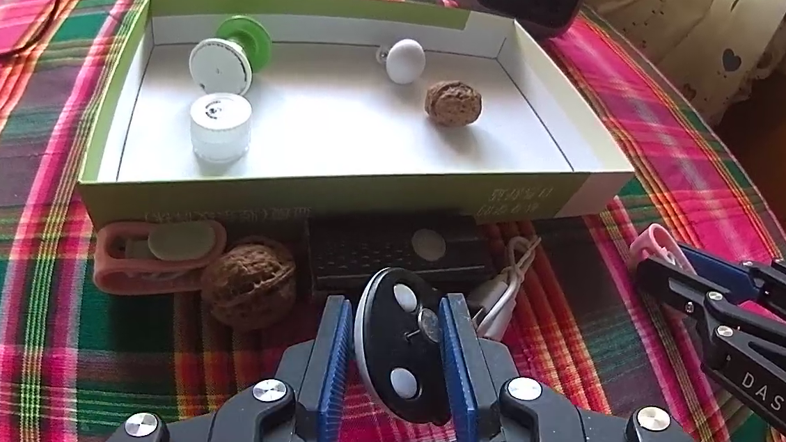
in terms of distance from the camera, is the black disc farther or closer than the walnut?
A) closer B) farther
A
Quick one: in the image, is the walnut right of the box at [323, 191] or left of it?
A) left B) right
B
Tell me whether the walnut has to head closer to the camera or farther from the camera to reach the box at [323, 191].
A) closer B) farther
A
Is the walnut narrow enough to fit in the gripper, which opens to 70 mm?
A) No B) Yes
B
Looking at the frame, which way is the black disc from the box at [323, 191], up or down?
A) down B) up
A
Picture-wise, does getting the box at [323, 191] to the walnut require moving it down or up?
A) down B) up
B
